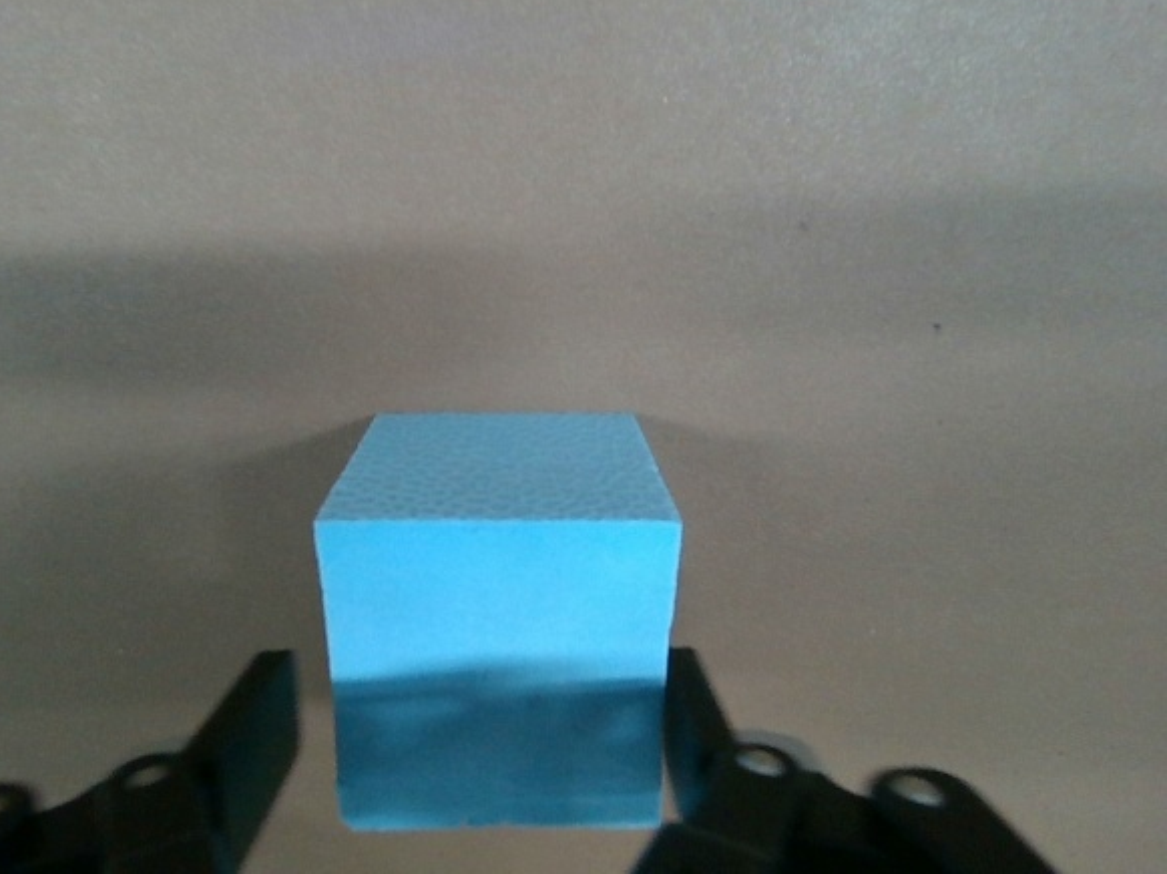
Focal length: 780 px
Length of the blue block?
=> around 7.8 cm
Where along the depth axis is the blue block, counting from the camera?
=> Estimated at 12.0 cm.
The blue block width?
=> My estimate is 5.5 cm.
